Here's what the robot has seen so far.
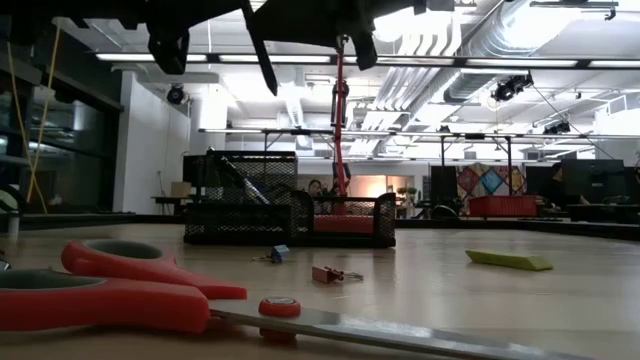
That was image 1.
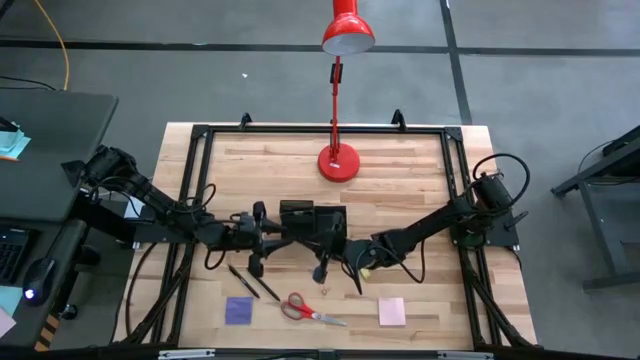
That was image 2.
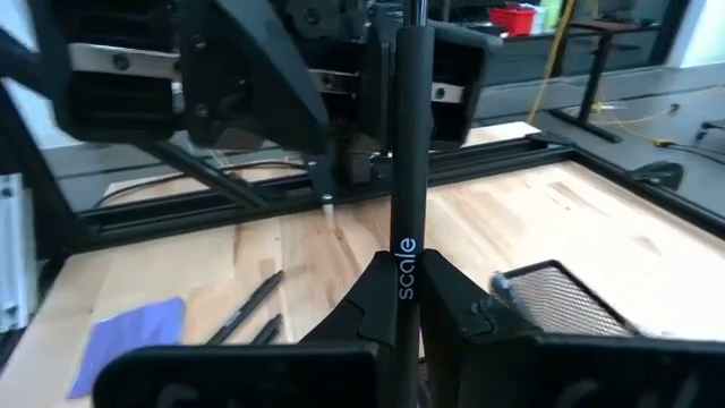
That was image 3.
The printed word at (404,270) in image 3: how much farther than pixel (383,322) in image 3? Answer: 3.0 cm farther.
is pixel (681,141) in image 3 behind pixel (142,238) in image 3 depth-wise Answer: Yes.
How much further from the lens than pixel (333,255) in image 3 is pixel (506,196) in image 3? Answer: 9.9 cm more distance.
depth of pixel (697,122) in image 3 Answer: 295.9 cm from the camera.
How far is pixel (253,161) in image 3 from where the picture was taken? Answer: Looks like 62.0 cm.
